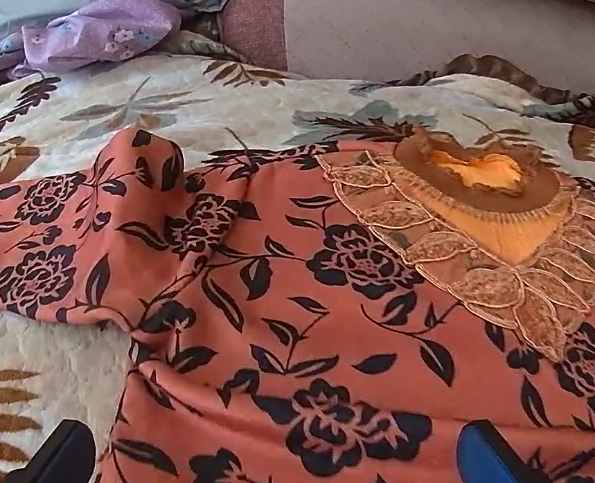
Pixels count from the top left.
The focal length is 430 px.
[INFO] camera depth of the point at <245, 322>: 0.230 meters
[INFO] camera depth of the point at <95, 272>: 0.225 meters
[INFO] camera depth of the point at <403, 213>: 0.314 meters
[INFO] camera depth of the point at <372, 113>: 0.451 meters
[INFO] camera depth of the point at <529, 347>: 0.226 meters
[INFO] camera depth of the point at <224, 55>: 0.555 meters
